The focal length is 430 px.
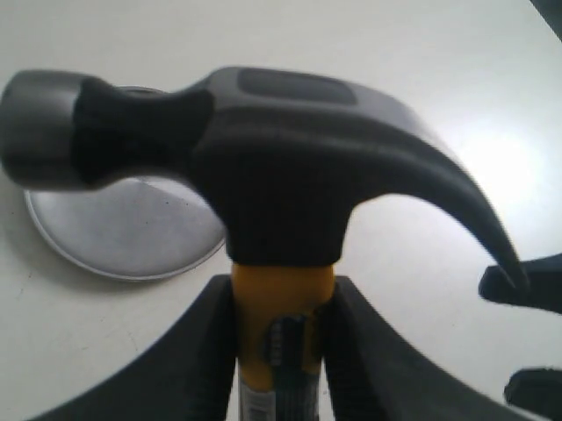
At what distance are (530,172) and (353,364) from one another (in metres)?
0.650

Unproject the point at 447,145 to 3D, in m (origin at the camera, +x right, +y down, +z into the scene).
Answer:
(0.230, -0.063, 0.594)

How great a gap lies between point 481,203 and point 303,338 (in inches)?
1.95

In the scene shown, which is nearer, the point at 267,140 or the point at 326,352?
the point at 267,140

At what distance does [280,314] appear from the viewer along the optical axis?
9.8 cm

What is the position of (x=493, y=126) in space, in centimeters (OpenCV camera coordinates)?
(31.6, -9.5, 64.2)

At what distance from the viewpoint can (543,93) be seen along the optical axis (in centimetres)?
71.7

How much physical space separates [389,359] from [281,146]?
0.139 feet

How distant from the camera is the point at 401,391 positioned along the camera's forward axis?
6.6cm

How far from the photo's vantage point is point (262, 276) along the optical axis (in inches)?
3.72

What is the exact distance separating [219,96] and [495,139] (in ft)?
2.102

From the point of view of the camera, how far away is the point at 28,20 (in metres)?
0.457

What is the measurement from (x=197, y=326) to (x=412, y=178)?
2.02 inches

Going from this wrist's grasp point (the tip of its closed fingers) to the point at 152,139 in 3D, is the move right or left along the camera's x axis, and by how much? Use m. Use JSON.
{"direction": "left", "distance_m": 0.025}

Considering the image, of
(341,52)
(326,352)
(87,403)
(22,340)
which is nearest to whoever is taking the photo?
(87,403)

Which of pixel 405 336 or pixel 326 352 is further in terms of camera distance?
pixel 405 336

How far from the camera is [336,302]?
0.328 feet

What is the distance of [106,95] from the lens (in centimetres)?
8.1

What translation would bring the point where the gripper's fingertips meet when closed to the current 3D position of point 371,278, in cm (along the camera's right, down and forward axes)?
(9.8, 6.4, 35.3)

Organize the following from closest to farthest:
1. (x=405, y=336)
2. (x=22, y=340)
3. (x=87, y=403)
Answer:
(x=87, y=403), (x=22, y=340), (x=405, y=336)

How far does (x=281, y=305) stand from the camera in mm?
97

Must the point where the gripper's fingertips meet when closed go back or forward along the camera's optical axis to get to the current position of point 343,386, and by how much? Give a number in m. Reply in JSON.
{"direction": "back", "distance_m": 0.028}

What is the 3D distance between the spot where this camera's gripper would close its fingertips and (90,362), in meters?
0.300

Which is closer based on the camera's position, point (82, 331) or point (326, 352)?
point (326, 352)

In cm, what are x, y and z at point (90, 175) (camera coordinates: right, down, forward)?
(-3.5, -0.3, 8.1)

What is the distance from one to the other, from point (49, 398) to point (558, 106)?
79.6 cm

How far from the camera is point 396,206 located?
0.523 m
